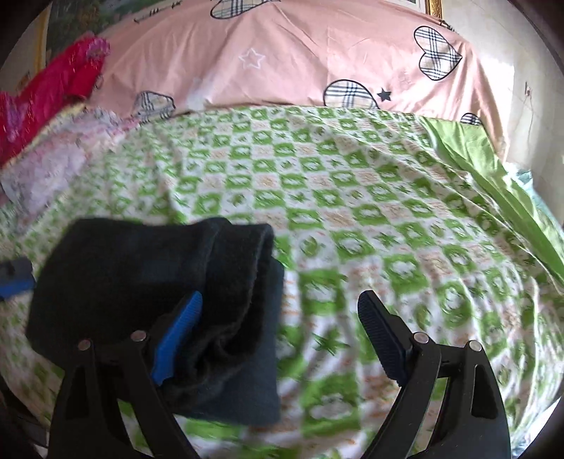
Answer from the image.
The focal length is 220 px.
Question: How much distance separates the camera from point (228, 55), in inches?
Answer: 15.1 in.

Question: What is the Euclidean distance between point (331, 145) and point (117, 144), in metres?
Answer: 0.554 m.

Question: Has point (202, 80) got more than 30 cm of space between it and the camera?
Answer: Yes.

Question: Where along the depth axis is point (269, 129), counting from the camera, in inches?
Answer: 16.4 in.

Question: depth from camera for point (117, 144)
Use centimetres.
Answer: 43.7 cm.

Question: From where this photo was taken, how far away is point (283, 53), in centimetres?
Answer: 39.3 cm.

